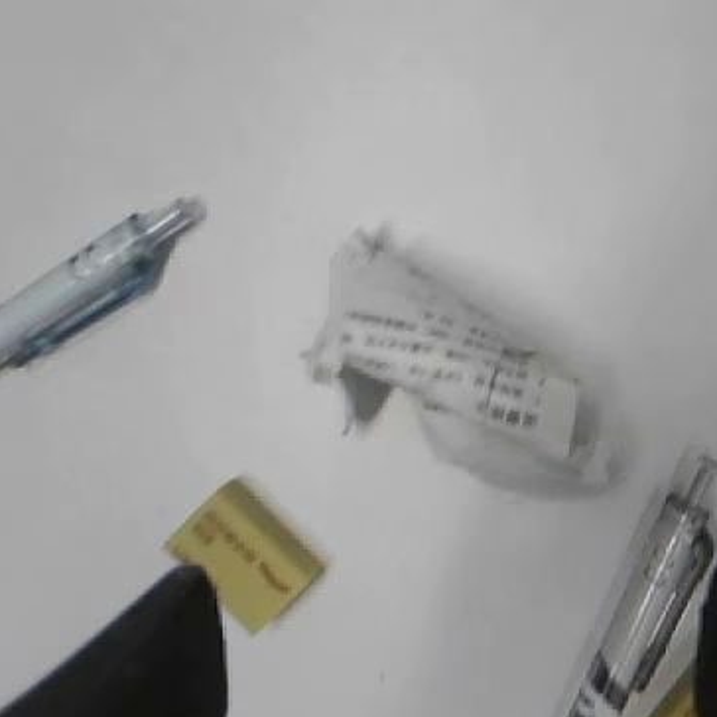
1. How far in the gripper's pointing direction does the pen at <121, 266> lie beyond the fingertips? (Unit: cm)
Close to 12.1 cm.
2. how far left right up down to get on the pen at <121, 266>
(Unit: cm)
Adjust 7.6 cm left and 1.7 cm up.
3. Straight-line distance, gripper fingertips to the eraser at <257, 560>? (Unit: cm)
11.9 cm from the fingertips.
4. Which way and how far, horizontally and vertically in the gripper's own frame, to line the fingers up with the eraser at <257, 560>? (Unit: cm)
It's 4.7 cm left and 4.8 cm down in the gripper's frame.
